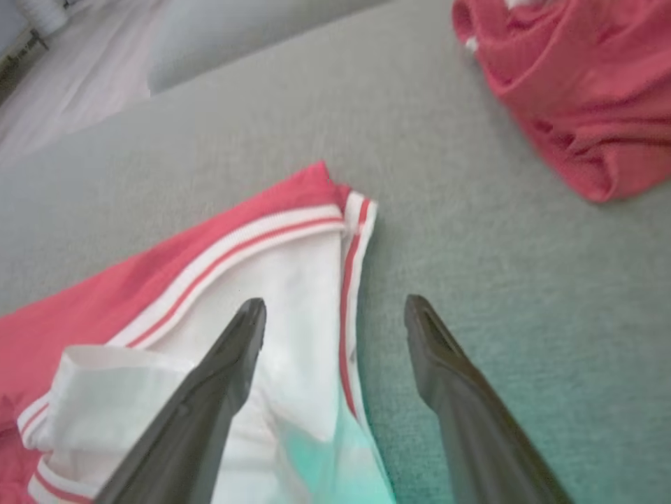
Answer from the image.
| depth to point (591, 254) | 132 mm |
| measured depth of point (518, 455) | 59 mm |
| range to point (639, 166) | 134 mm |
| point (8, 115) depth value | 1919 mm |
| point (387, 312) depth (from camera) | 143 mm |
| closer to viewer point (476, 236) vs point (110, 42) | point (476, 236) |
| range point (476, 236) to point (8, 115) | 2727 mm |
